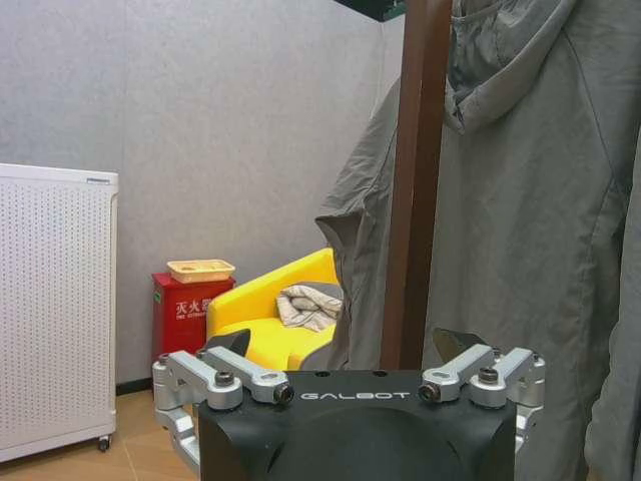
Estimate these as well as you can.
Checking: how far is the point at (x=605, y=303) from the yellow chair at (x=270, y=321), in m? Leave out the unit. 1.49
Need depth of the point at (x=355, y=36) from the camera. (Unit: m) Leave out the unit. 2.16
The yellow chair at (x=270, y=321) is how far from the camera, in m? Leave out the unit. 1.75
